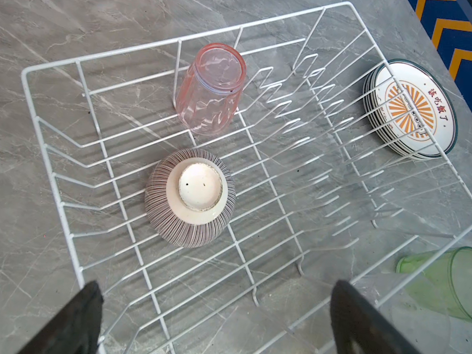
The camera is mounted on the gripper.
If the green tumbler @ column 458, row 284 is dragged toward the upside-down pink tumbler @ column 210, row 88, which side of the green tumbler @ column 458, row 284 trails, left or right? Right.
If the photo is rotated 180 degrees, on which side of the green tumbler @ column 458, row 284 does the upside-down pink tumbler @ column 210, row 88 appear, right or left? Right.
